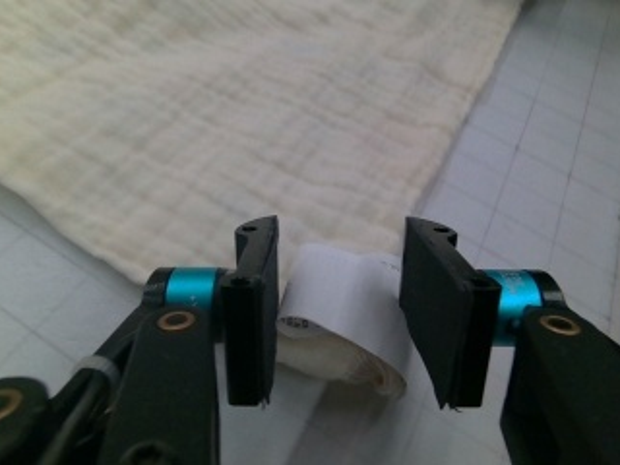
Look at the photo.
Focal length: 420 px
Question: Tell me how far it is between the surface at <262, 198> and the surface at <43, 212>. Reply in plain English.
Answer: Around 6.2 cm.

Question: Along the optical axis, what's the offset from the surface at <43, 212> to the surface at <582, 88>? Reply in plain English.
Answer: It's 8.2 cm deeper.

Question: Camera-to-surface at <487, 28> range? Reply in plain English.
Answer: I'd estimate 21.1 cm.

